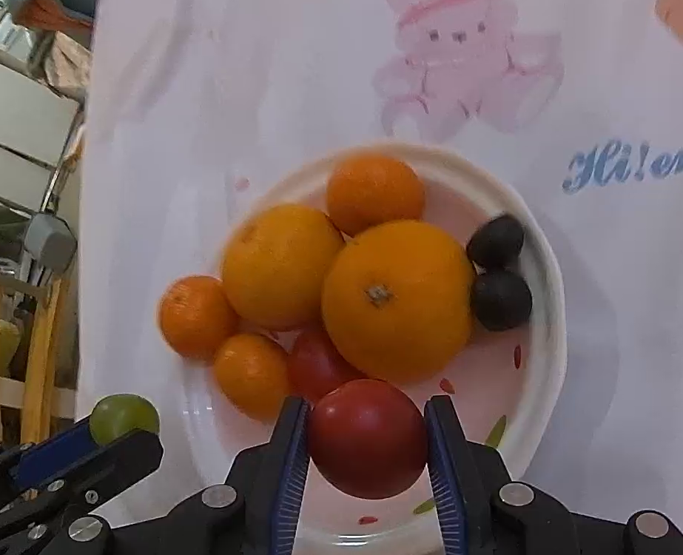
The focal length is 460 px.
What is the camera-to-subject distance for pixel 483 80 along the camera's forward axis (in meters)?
0.212

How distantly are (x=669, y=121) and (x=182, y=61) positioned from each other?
380 millimetres

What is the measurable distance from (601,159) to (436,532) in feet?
0.531

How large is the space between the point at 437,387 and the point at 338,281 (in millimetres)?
65

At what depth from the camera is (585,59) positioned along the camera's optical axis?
17.8cm

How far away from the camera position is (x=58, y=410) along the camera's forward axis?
49.07 inches

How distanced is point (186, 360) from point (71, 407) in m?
1.378

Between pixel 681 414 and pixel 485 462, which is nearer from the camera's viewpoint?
pixel 485 462

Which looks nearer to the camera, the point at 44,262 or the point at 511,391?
the point at 511,391

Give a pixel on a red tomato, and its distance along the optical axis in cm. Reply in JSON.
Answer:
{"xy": [368, 447], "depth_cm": 10.2}

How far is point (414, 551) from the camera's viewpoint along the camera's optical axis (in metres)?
0.142

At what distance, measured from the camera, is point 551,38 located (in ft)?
0.635

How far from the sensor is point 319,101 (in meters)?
0.270

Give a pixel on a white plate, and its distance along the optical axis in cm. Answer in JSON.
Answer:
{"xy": [542, 277], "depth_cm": 15.7}

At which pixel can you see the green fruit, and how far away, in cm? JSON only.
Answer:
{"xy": [125, 415], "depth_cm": 16.5}

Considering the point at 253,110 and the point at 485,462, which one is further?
the point at 253,110

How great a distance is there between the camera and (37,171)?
6.692ft

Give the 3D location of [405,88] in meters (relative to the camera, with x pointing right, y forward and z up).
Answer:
(0.035, 0.240, 0.107)

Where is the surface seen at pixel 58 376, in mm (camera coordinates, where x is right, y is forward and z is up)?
(-1028, 1391, -343)

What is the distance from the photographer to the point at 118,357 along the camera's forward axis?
0.923ft
